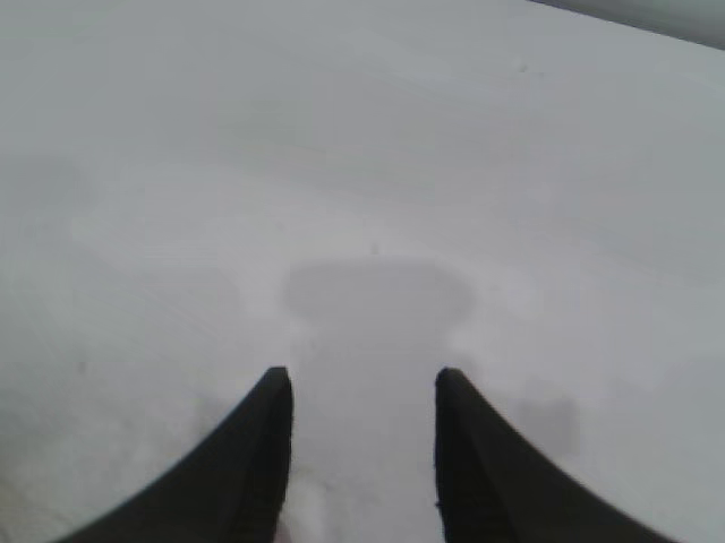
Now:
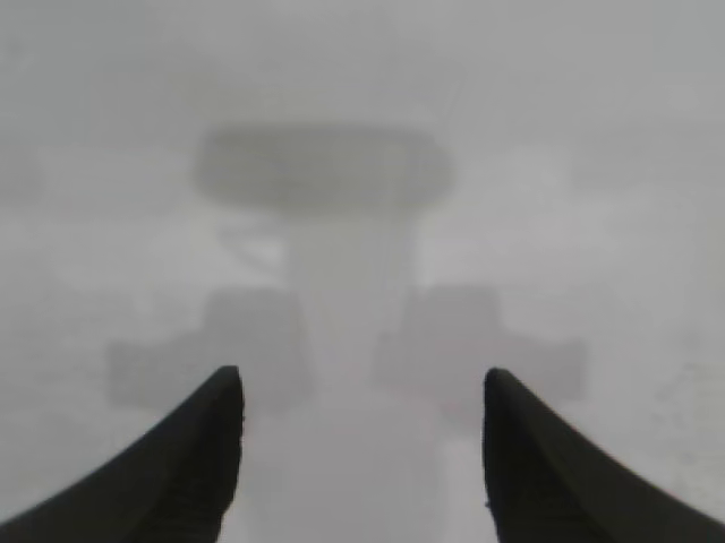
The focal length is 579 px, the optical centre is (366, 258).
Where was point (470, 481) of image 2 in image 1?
out of view
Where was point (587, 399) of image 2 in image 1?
out of view
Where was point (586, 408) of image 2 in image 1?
out of view
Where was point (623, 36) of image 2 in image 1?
out of view
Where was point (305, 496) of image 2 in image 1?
out of view
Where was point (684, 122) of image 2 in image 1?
out of view
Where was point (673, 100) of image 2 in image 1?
out of view
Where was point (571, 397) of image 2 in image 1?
out of view
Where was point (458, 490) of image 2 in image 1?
out of view
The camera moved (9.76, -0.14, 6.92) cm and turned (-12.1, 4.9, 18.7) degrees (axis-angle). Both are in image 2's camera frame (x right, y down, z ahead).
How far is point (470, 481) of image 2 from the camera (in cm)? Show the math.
In image 1: out of view, so can't triangulate
Estimated depth ≈ 18.2 cm
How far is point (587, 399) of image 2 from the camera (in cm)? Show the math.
In image 1: out of view, so can't triangulate
Estimated depth ≈ 18.0 cm
